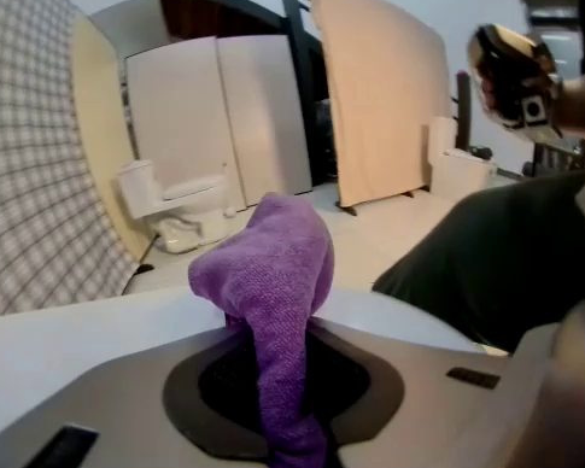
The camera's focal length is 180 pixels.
[INFO] depth at the spot at x=176, y=198: 98.7 centimetres
[INFO] less depth (the spot at x=358, y=104 vs the spot at x=390, y=167): the spot at x=358, y=104
[INFO] the spot at x=367, y=130 z-depth: 116.3 centimetres
[INFO] depth reading for the spot at x=288, y=107: 162.2 centimetres
